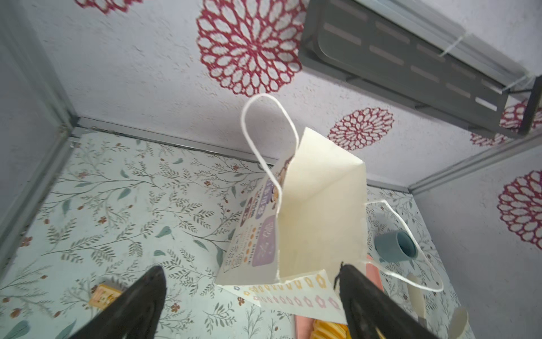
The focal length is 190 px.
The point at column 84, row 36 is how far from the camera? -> About 33.5 cm.
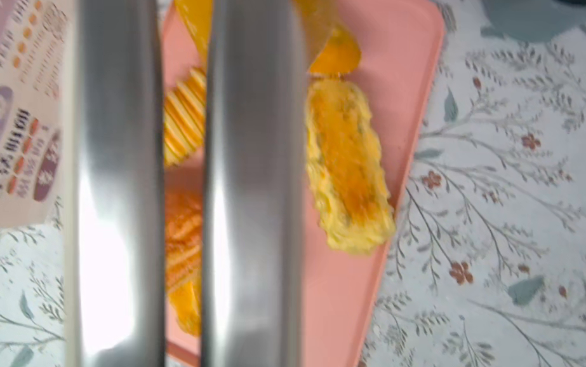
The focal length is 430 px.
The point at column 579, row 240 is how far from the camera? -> About 44.9 cm.
